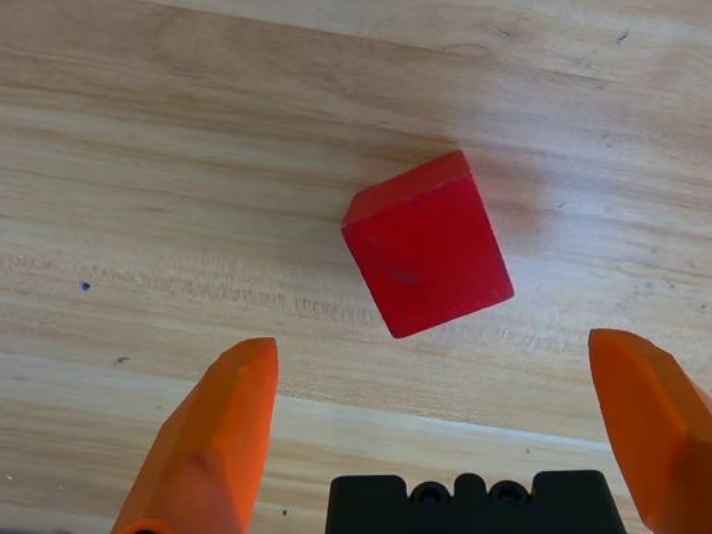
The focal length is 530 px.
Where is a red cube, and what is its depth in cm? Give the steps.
Location: (419, 236)
Endpoints: (361, 269), (489, 222)
Apparent span = sqrt((489 - 361)**2 + (269 - 222)**2) = 136 px
Physical span ~ 3.9 cm
Distance = focal length * physical span / apparent span = 530 * 3.9 / 136 = 15.2 cm
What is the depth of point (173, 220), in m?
0.193
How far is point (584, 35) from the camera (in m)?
0.160
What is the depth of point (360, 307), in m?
0.206
